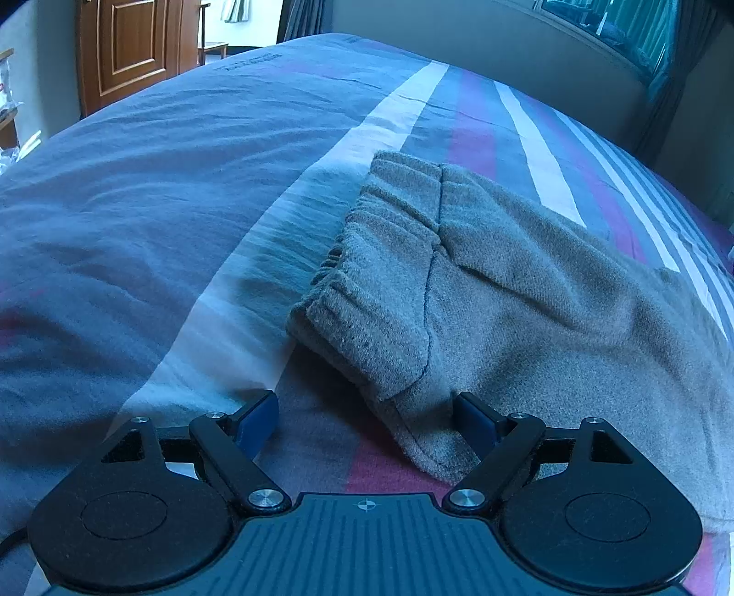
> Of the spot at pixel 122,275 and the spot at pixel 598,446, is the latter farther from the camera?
no
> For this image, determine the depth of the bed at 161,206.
177 mm
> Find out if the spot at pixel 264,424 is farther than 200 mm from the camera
no
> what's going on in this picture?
a black two-fingered gripper is reaching towards a grey piece of clothing lying on a bed with a striped sheet, with a wooden door and curtains in the background.
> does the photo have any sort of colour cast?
yes, a strong blue tint
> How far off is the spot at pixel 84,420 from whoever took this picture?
98 mm
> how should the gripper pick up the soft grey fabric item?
pinch a fold and lift gently
